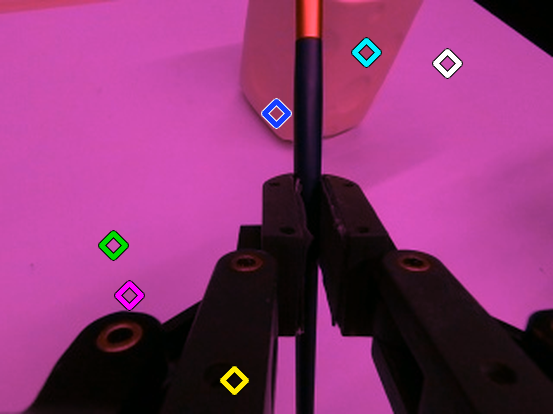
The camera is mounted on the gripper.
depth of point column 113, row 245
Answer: Point column 113, row 245 is at a depth of 20.4 cm.
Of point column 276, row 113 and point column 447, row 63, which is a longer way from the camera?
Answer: Of point column 276, row 113 and point column 447, row 63, the camera is farther from point column 447, row 63.
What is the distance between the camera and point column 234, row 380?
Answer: Point column 234, row 380 lies at roughly 4.9 cm from the camera.
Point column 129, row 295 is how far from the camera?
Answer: In camera coordinates, point column 129, row 295 has a depth of 19.1 cm.
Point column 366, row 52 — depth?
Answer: The distance from the camera to point column 366, row 52 is 21.7 cm.
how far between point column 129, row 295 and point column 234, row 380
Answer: The straight-line distance between point column 129, row 295 and point column 234, row 380 is 15.9 cm.
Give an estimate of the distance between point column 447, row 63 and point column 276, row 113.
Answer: Taking depth into account, point column 447, row 63 and point column 276, row 113 are 23.3 cm apart.
